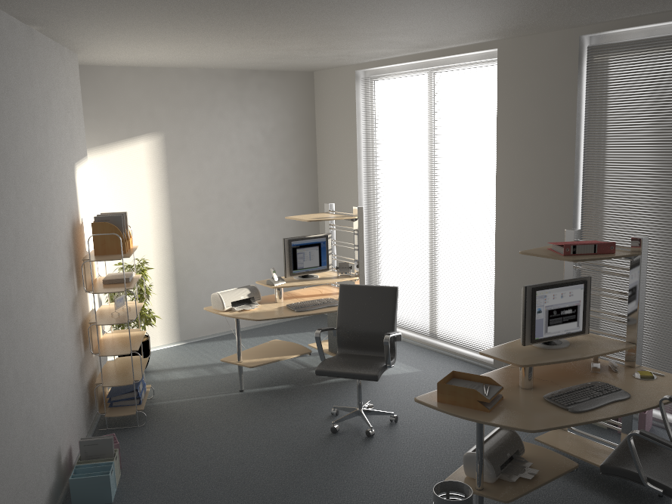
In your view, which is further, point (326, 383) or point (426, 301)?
point (426, 301)

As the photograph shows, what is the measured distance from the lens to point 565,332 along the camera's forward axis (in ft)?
13.8

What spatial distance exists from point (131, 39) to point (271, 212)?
3261mm

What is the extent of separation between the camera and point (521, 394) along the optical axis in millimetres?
3889

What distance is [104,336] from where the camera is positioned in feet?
18.5

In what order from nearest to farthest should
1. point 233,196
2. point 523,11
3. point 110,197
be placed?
point 523,11
point 110,197
point 233,196

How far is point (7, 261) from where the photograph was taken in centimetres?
355

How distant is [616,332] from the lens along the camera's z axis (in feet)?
17.6

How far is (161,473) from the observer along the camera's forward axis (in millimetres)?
4563

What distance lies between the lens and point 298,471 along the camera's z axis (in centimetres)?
453

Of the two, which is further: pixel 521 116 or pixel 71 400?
pixel 521 116

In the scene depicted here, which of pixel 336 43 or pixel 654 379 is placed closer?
pixel 654 379

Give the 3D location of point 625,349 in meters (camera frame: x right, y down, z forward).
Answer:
(1.79, 0.60, 4.16)

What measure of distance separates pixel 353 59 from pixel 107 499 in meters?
4.73

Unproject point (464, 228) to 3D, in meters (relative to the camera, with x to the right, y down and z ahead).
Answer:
(1.24, -0.23, 6.52)

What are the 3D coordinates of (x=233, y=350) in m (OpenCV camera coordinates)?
(-1.09, 1.06, 7.16)

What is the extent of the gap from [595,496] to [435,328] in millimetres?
3037

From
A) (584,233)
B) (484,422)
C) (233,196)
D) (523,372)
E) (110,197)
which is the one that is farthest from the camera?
(233,196)

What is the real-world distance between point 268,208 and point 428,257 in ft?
6.69

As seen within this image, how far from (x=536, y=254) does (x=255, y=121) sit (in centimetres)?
439

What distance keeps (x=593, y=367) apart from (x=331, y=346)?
287cm

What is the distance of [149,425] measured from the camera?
533 centimetres

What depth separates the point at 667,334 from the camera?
5.02 metres
